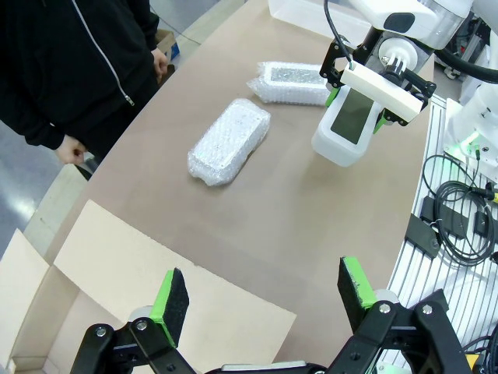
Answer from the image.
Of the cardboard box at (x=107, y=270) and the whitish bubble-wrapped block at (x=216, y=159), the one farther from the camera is the whitish bubble-wrapped block.
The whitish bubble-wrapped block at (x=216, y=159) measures 84 mm across.
